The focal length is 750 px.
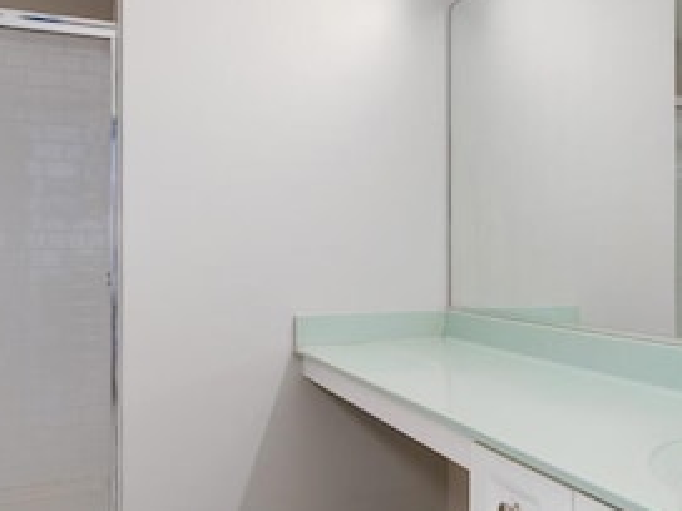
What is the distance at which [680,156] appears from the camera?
1.61 metres

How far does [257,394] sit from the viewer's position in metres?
2.40

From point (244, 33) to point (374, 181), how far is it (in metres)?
0.61

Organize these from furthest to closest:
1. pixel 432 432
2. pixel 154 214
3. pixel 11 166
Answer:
1. pixel 11 166
2. pixel 154 214
3. pixel 432 432

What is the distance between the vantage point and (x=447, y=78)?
2.62 meters

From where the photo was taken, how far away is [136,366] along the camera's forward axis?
2.28 meters

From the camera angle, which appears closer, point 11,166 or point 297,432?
point 297,432

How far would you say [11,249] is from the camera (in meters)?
3.43

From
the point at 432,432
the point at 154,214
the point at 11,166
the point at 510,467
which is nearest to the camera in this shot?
the point at 510,467

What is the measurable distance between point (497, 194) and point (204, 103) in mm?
932

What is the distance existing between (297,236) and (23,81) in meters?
1.72

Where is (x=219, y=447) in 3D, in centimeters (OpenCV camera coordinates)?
(-36, 59, 237)

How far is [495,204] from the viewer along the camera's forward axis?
92.0 inches

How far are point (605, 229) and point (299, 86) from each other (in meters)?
1.09

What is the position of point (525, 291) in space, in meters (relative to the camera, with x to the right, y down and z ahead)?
(0.55, 0.11, 2.17)

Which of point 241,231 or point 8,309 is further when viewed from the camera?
point 8,309

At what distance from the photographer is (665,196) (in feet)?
5.43

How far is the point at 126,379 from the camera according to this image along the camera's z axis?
7.45ft

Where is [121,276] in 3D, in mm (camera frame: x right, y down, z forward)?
(-616, 63, 2267)

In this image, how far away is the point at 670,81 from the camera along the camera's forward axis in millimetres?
1633

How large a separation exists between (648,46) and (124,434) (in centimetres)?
178

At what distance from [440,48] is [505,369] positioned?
124 centimetres

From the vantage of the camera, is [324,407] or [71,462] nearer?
[324,407]
